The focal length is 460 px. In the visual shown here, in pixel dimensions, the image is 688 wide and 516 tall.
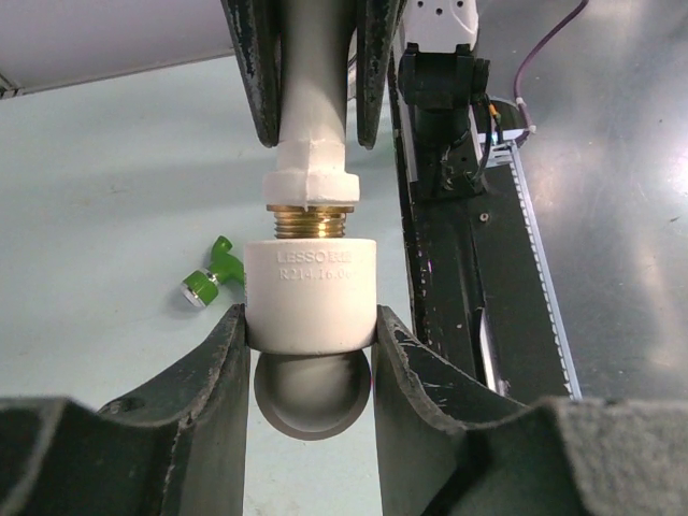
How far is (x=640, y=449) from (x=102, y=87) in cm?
88.9

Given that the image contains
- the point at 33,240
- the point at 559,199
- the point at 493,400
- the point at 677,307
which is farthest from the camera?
the point at 33,240

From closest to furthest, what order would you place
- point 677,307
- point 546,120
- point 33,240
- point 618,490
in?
point 618,490
point 677,307
point 546,120
point 33,240

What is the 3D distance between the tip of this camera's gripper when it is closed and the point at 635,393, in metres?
0.39

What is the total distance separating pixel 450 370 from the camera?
9.4 cm

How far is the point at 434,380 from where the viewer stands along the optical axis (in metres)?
0.09

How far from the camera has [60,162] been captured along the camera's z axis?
0.69 m

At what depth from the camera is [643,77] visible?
578 mm

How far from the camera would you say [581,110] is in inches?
22.45

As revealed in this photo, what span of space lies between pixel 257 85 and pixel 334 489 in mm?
398

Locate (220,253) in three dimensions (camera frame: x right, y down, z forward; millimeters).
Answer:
(-144, -6, 533)

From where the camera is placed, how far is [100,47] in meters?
0.80

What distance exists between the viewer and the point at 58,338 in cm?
54.1

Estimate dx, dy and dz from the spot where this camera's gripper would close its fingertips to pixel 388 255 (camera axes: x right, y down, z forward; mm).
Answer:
(58, -21, 375)

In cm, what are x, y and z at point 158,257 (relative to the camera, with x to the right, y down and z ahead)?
(-23.4, -0.1, 57.2)

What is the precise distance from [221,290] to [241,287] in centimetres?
2.3

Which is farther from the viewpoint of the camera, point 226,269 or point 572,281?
point 226,269

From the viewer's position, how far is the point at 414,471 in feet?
0.25

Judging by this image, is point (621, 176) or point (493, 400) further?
point (621, 176)

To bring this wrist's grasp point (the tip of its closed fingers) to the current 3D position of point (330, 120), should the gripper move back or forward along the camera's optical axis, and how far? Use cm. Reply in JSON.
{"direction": "back", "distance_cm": 2.9}

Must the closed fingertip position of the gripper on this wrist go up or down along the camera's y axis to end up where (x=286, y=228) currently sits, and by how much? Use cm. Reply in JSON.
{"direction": "up", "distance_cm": 2.6}

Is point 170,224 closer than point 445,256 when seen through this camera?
No

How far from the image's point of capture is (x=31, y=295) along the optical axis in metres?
0.58

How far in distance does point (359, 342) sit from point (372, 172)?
480 millimetres

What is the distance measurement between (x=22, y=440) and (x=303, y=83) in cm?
10.4

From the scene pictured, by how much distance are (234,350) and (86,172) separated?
68.1cm

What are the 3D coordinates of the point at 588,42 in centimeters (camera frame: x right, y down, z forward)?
(32.3, -28.5, 62.0)
